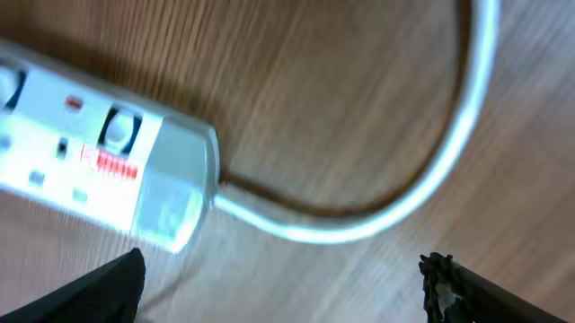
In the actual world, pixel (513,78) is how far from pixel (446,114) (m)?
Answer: Close to 0.033 m.
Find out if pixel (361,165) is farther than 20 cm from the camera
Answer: no
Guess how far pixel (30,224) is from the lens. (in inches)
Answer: It's about 7.4 in away.
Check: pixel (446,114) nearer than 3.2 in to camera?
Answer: no
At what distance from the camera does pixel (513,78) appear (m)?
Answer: Depth: 0.136 m.
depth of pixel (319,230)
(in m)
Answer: Its depth is about 0.164 m.
